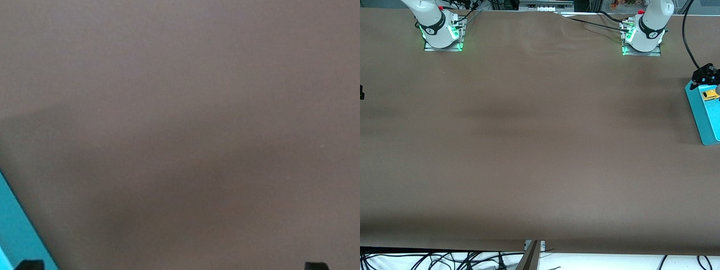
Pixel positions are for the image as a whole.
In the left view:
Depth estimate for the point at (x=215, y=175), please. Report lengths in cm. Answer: 56.9 centimeters
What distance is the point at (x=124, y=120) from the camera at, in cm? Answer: 54.8 centimeters
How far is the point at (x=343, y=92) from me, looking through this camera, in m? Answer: 0.545 meters
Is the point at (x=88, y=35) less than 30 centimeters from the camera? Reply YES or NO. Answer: NO
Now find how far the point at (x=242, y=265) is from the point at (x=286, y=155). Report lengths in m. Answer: 0.163 meters
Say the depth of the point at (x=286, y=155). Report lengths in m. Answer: 0.564 meters
